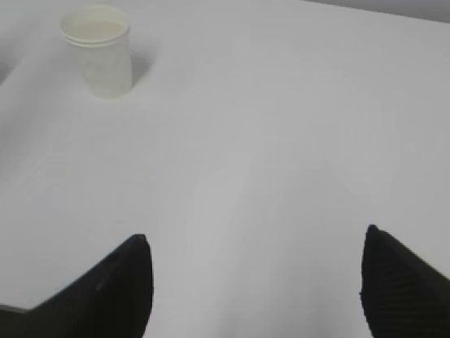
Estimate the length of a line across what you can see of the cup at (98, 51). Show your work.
Physical span ≈ 6.0 cm
Edges: (78, 61), (129, 38)
Apparent span = √((129 - 78)² + (61 - 38)²) = 56 px
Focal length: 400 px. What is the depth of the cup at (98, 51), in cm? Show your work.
Distance = focal length · physical span / apparent span = 400 · 6.0 / 56 = 42.9 cm
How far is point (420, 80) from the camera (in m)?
0.555
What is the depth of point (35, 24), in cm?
54.7
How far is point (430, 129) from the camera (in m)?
0.497
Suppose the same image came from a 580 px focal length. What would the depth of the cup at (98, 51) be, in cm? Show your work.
Distance = focal length · physical span / apparent span = 580 · 6.0 / 56 = 62.1 cm
